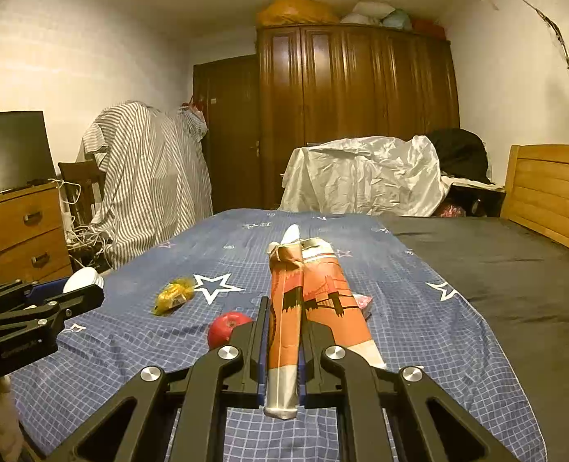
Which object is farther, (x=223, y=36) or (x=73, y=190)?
(x=223, y=36)

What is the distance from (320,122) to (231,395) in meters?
2.19

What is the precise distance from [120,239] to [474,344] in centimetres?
149.5

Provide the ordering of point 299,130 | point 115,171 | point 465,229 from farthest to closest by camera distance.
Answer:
point 299,130 > point 115,171 > point 465,229

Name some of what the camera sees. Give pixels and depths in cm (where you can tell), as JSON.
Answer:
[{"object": "red apple", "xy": [226, 326]}, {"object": "flattened orange snack wrapper", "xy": [315, 304], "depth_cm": 10.5}]

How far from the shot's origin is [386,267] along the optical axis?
0.66m

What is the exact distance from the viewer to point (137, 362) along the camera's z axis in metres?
0.29

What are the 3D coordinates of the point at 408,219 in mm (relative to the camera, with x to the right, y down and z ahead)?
(665, -69, 1248)

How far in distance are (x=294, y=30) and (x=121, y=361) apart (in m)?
2.56

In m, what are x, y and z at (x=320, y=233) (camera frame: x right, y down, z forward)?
(0.138, 0.008, 0.980)

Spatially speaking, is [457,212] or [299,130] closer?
[457,212]

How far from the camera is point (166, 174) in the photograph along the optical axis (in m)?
1.63

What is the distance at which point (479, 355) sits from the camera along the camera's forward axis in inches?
11.06

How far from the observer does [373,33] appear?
1696mm

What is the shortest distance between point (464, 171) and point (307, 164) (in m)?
1.10

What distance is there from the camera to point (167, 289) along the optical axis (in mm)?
457

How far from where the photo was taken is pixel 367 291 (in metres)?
0.54

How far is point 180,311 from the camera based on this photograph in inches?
17.47
